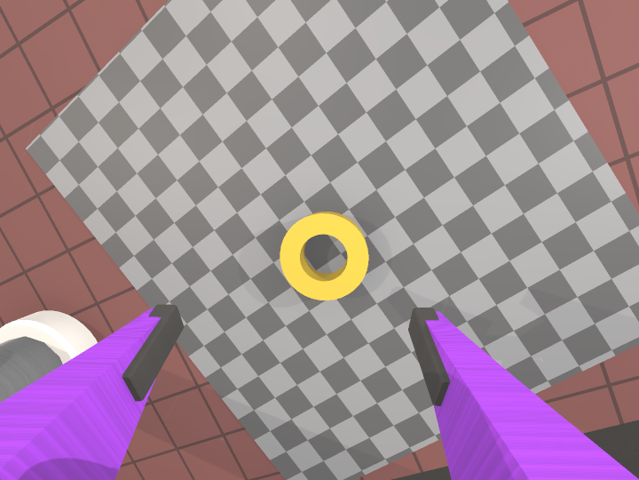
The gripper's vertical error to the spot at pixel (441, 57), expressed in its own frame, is 3.5in up.
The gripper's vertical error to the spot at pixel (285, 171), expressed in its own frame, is 0.8in up.
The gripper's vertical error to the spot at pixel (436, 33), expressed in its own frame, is 4.0in up.
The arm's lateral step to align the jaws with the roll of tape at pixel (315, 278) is 0.2in to the right.
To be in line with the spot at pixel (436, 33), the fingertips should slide 3.1in to the right.
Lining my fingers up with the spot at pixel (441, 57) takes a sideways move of 3.3in to the right.
